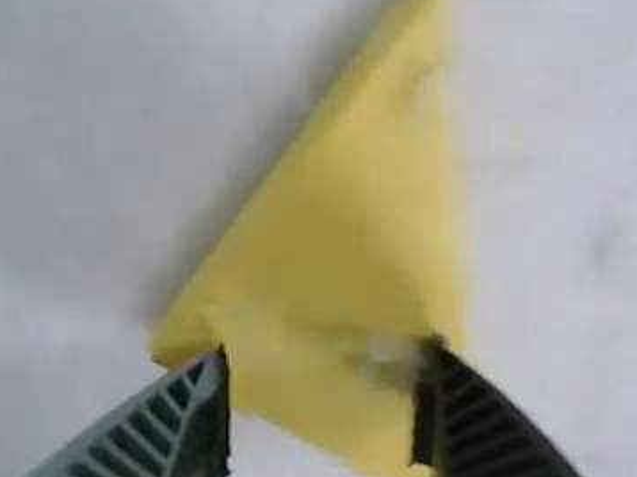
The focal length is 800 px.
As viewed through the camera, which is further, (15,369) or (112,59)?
(15,369)

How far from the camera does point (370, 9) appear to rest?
0.108 meters

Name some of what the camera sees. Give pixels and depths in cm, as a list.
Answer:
- yellow triangle (344,257): 12.0 cm

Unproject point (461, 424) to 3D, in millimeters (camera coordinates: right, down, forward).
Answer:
(19, 25, 108)

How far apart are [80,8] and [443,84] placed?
5.1 cm

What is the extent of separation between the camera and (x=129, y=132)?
115mm

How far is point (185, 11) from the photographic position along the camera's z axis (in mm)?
107

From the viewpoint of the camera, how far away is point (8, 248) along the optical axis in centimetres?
12.2

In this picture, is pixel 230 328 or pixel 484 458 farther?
pixel 230 328

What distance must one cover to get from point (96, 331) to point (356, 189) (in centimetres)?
5.0

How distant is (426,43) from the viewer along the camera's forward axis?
0.361ft

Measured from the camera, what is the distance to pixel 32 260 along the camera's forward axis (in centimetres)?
12.3

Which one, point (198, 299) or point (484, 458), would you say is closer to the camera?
point (484, 458)

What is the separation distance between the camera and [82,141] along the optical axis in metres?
0.115

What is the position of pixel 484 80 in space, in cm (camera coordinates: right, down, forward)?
(2.3, -2.2, 11.4)

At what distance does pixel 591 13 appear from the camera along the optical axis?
0.361 feet

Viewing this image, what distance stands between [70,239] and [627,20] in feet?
0.281
